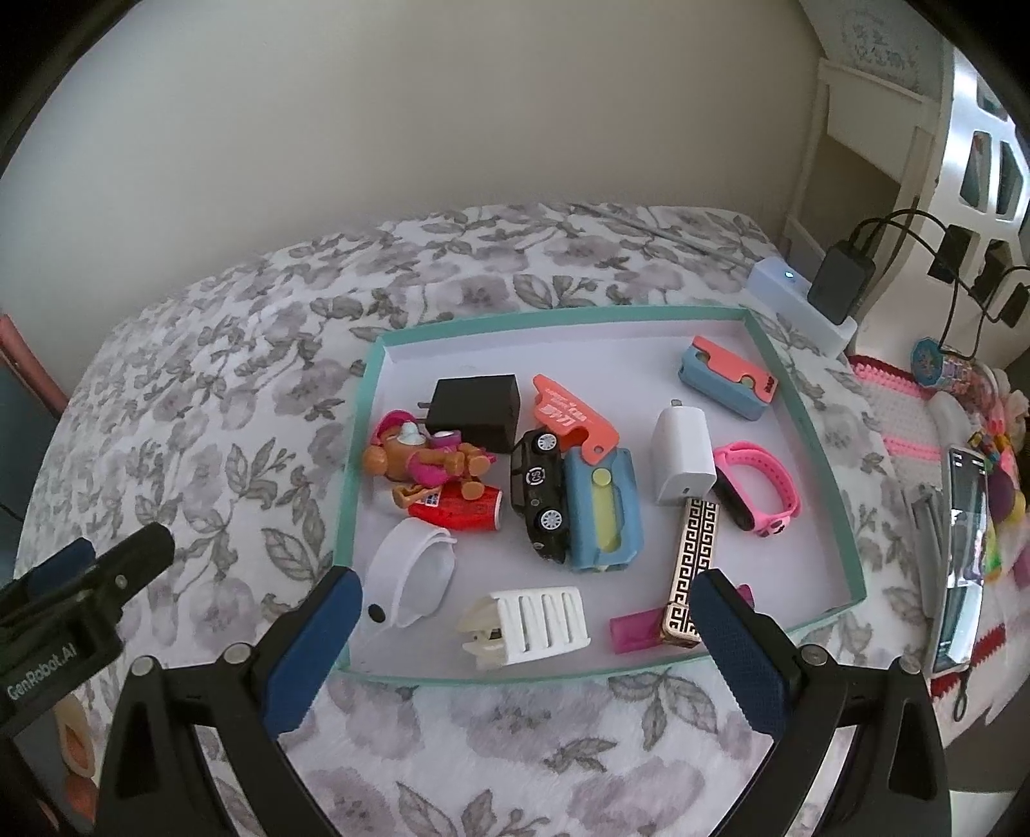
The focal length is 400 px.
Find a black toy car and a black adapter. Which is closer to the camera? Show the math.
Black toy car: pixel (538, 478), depth ≈ 20.2 cm
Black adapter: pixel (835, 272), depth ≈ 22.6 cm
Comparison: 20.2 < 22.6
Closer to the camera: black toy car
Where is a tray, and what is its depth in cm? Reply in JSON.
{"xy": [613, 355], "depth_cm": 28.1}
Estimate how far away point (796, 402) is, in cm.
22.2
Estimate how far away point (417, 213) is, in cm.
45.5
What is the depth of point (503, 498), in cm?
23.1
